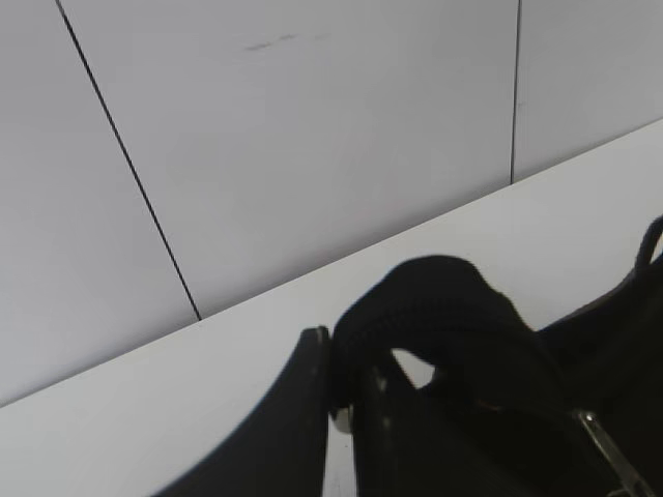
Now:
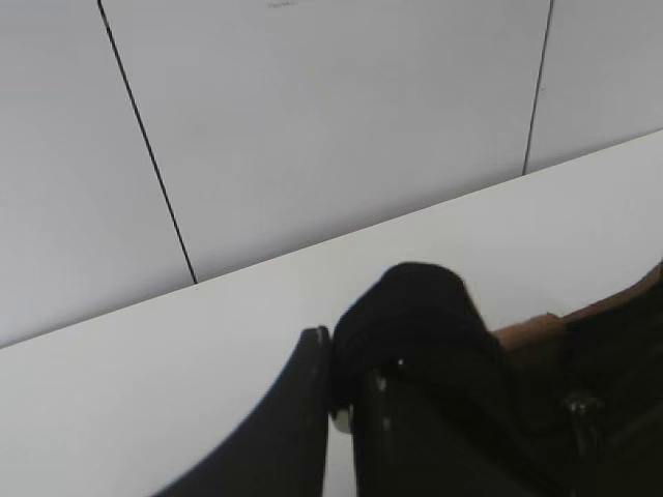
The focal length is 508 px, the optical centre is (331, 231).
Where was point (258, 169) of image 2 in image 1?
[251, 203]
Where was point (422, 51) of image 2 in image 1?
[398, 76]
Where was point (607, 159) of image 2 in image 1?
[591, 162]
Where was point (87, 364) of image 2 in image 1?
[99, 410]
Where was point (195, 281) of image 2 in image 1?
[198, 317]
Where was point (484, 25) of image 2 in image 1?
[456, 46]
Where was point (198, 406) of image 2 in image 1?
[210, 441]
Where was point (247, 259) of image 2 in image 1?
[248, 291]
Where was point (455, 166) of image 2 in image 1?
[443, 181]
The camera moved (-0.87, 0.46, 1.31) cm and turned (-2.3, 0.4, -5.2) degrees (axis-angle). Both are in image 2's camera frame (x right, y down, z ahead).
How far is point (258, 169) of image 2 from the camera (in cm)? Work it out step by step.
Same point in image 1: (251, 203)
Lens distortion: small
Corrected for the turn = (251, 203) rotated by (2.3, -0.4, 5.2) degrees = (251, 175)
Shift in x = 251 − 258 = -7 px, too small to triangulate
Depth ≈ 49.5 cm
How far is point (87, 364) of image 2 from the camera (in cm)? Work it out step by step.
Same point in image 1: (99, 410)
Lens distortion: small
Corrected for the turn = (99, 410) rotated by (2.3, -0.4, 5.2) degrees = (83, 366)
Shift in x = 83 − 87 = -4 px, too small to triangulate
Depth ≈ 42.3 cm
